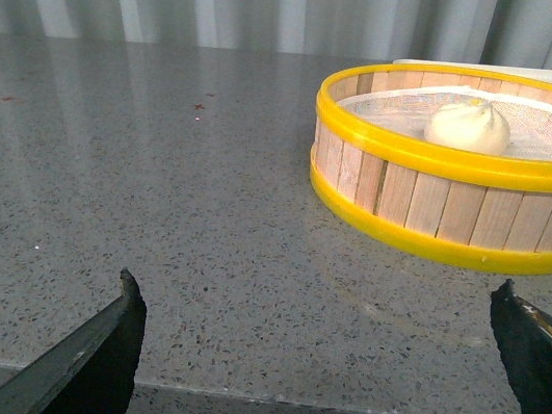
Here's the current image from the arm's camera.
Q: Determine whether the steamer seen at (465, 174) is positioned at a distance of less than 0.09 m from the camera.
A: no
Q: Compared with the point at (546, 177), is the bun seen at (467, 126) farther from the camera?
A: yes
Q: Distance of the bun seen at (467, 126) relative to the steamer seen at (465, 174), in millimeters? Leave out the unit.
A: 93
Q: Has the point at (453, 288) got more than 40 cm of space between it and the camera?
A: no
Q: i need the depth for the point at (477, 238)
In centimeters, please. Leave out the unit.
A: 22.3
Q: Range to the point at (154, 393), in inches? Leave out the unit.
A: 6.5
